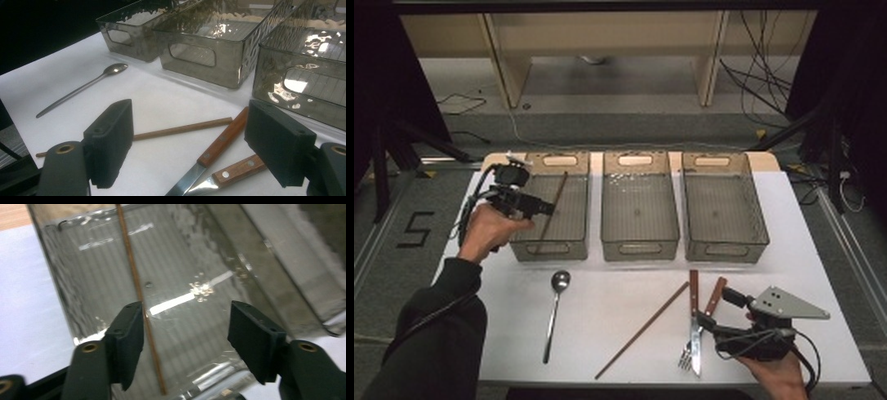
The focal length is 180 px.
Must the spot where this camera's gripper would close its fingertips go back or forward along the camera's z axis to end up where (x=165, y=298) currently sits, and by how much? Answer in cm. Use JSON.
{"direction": "forward", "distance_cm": 10.5}

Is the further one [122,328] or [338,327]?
[338,327]

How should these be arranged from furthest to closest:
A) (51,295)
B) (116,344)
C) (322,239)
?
(322,239)
(51,295)
(116,344)

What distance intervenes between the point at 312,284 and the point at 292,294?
130 millimetres

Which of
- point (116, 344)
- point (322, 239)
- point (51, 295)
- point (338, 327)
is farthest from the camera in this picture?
point (322, 239)

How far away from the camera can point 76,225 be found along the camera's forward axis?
23.4cm

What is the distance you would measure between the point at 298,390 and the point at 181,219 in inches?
8.85

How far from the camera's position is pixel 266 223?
280mm

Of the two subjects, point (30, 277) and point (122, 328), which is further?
point (30, 277)

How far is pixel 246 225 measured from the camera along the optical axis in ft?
0.594

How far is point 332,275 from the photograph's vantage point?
0.263 metres

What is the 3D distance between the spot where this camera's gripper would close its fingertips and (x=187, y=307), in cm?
10.5

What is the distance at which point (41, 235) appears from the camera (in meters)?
0.145

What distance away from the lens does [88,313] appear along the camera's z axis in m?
0.197

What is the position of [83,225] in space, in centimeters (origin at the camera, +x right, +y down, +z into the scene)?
(-12.0, -10.2, 23.5)

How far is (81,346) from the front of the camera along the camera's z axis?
6.6 cm

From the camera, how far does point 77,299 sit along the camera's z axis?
0.171 meters

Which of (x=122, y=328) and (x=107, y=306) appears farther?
(x=107, y=306)

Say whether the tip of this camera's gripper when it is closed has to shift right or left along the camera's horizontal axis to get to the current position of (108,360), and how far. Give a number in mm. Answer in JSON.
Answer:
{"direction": "left", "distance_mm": 34}

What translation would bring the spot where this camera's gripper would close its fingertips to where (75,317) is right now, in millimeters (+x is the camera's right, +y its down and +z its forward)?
(-89, 5, 29)

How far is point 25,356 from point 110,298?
10.3cm

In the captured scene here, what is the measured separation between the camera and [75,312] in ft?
0.491

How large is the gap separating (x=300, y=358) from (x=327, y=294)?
264 mm

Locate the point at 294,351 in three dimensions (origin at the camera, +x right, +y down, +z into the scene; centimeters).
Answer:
(4.5, 1.8, 6.4)

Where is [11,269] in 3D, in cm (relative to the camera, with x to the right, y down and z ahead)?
(-19.0, -3.8, 20.7)

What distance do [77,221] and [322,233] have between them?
354 millimetres

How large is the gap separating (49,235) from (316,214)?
1.168 feet
